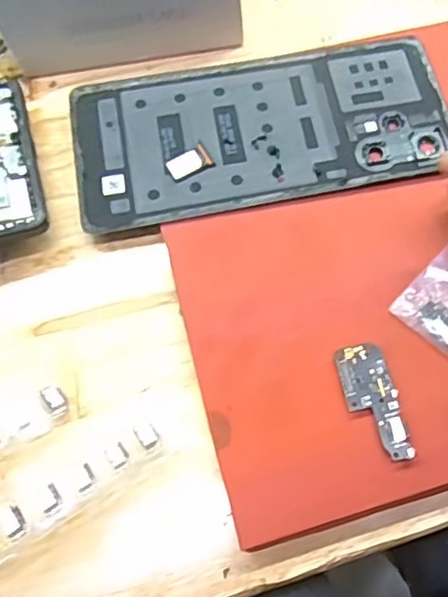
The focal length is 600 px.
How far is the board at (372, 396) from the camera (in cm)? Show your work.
Opposite edges: (360, 343), (395, 462)
Real size ≈ 4.4 cm
Apparent size = sqrt((395 - 360)^2 + (462 - 343)^2) = 124 px
Depth = focal length * real size / apparent size = 600 * 4.4 / 124 = 21.3 cm
